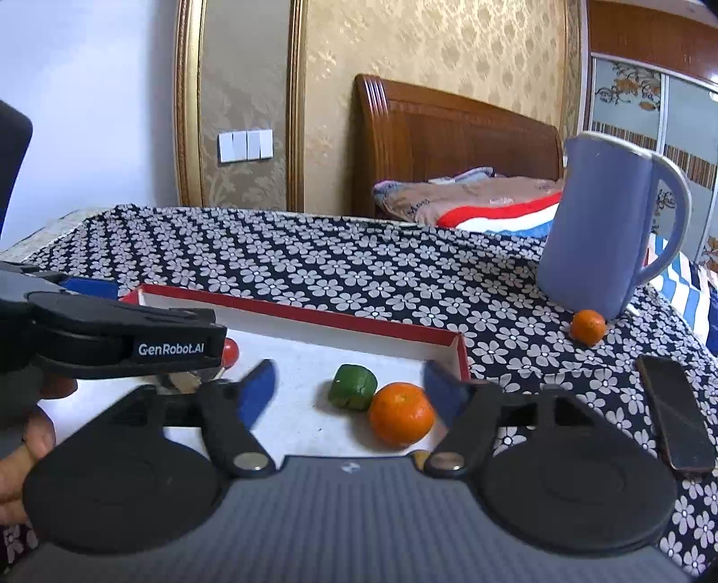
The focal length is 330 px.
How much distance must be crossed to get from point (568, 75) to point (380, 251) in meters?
2.71

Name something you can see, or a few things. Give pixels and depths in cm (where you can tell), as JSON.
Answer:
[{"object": "orange", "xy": [402, 415], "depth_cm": 19.9}, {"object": "dark phone", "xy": [676, 413]}, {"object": "tall blue jug", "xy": [601, 224], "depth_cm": 32.6}]

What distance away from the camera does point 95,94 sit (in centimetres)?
65.8

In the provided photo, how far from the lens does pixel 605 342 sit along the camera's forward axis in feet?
1.02

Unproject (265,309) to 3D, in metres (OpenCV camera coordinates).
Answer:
(-0.074, 0.023, 0.291)

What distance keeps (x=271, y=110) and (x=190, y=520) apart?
3.620ft

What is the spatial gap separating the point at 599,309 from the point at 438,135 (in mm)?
1155

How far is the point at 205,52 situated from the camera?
74.1cm

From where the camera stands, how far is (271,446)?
0.20 metres

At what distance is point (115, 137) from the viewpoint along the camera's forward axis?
76.5cm

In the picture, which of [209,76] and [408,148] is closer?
[209,76]

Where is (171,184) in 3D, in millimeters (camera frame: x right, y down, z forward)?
(-577, -324, 946)

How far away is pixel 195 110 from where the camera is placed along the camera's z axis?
80.0cm

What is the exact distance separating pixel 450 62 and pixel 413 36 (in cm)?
25.9

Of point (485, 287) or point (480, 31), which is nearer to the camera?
point (485, 287)

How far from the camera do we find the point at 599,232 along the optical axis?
330mm

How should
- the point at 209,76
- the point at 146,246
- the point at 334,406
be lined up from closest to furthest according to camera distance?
1. the point at 334,406
2. the point at 146,246
3. the point at 209,76

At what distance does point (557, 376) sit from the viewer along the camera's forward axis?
258 millimetres
